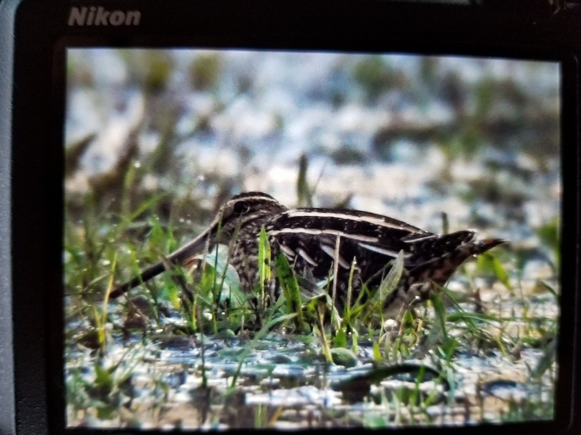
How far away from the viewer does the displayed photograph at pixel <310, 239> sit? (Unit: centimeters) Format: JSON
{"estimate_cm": 9.6}

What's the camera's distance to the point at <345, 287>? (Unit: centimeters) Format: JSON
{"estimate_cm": 9.6}

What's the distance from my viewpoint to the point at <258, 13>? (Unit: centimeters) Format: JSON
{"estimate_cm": 9.4}

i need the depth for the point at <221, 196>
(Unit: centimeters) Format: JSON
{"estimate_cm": 9.6}

